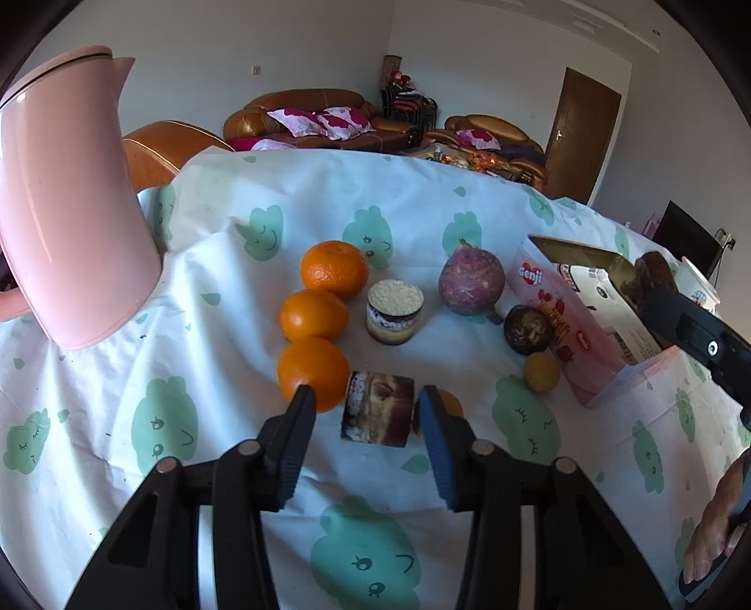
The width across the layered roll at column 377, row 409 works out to 2.9 cm.
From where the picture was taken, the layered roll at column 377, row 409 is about 11.5 cm away.
